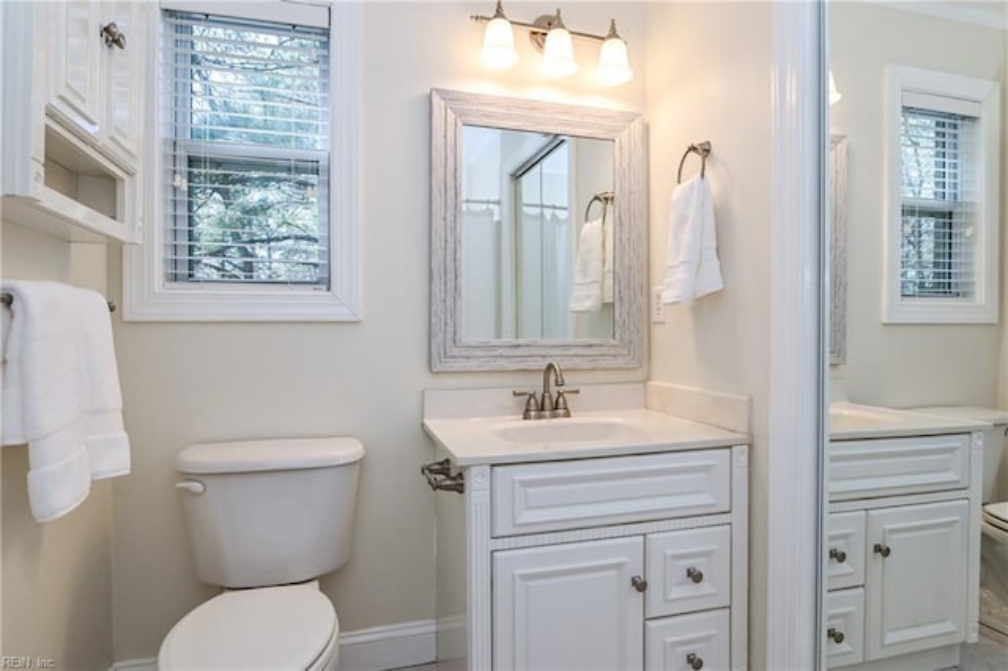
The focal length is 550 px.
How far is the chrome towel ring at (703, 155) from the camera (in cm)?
165.6
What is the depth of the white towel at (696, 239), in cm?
159.0
